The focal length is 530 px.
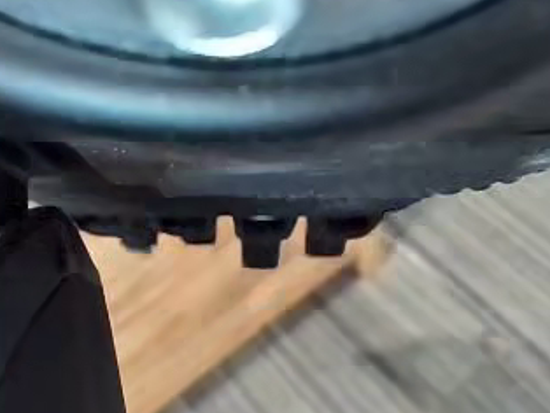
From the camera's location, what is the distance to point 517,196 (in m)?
0.667

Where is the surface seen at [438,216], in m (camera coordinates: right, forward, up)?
(0.188, 0.667, -0.015)

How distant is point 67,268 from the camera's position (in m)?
0.062

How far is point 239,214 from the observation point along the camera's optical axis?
79 mm

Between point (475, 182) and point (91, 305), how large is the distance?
0.050 metres

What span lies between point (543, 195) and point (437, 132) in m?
0.669

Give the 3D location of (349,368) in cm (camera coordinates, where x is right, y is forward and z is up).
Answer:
(8.6, 61.0, -18.6)

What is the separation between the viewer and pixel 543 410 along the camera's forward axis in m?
0.578

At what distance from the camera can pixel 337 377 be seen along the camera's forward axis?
1.993 feet

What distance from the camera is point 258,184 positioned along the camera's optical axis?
0.068 m

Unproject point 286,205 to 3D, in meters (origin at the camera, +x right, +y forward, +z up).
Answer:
(0.001, 0.076, 0.000)

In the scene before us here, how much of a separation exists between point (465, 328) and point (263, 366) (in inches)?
8.92

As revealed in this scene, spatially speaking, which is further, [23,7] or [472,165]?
[472,165]

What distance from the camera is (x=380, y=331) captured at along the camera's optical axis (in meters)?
0.623

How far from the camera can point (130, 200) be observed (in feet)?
0.240

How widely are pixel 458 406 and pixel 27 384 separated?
0.611 metres

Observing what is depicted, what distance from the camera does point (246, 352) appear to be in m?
0.627
